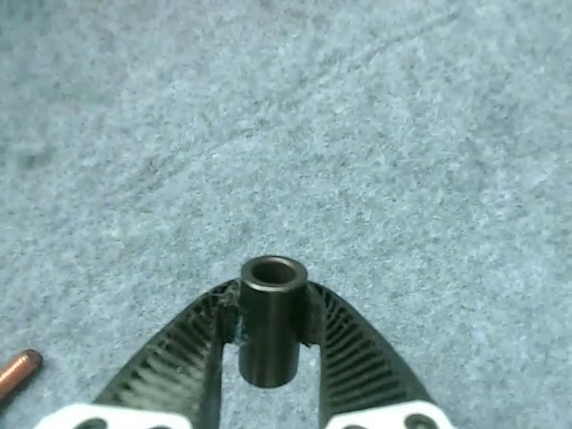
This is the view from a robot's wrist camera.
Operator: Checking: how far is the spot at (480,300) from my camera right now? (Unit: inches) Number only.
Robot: 6.7
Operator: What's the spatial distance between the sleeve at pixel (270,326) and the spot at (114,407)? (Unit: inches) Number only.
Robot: 1.8
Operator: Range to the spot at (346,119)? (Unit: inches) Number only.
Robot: 7.0
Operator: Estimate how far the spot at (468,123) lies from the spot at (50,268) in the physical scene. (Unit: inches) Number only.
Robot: 7.6
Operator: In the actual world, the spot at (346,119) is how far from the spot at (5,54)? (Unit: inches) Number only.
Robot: 6.4
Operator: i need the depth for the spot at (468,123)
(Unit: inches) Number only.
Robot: 6.9
